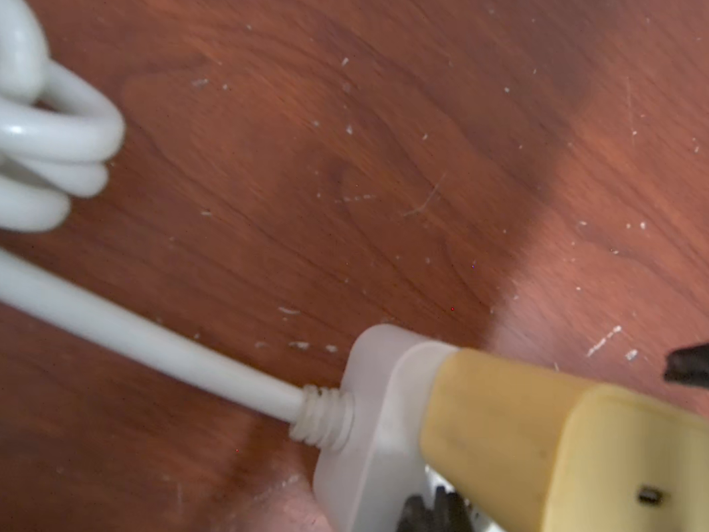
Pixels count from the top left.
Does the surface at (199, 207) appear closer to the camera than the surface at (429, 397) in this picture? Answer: No.
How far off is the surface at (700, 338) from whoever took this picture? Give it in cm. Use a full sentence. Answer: The surface at (700, 338) is at a depth of 16.0 centimeters.
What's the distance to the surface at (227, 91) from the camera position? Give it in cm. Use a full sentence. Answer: The camera sees the surface at (227, 91) at a depth of 11.3 centimeters.
